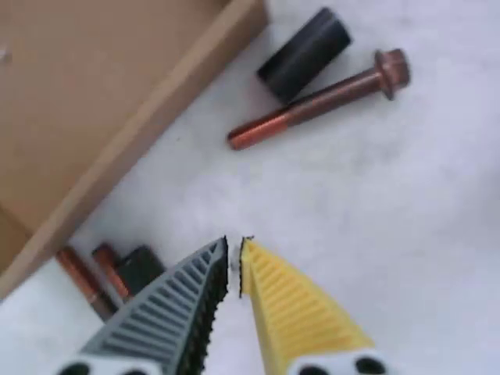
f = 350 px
How wide is the black sleeve located at 305,54 from the gripper's point of view?
1.9 cm
What's the 3D distance the dark sleeve located at 142,269 to the copper bolt located at 321,101?
12.3 cm
Would you say the dark sleeve located at 142,269 or the copper bolt is farther from the camera?
the dark sleeve
